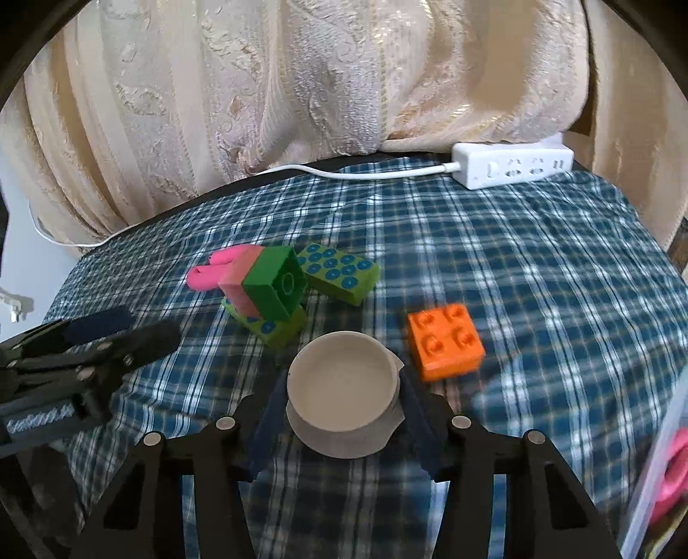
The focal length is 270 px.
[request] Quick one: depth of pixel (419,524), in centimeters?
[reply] 8.2 centimeters
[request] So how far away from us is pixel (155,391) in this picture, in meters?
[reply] 0.153 meters
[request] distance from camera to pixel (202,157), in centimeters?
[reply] 32.6 centimeters
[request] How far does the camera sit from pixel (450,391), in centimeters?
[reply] 12.0 centimeters
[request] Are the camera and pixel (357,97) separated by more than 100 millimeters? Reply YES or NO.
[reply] YES
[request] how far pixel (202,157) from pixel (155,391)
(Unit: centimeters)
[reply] 35.1 centimeters
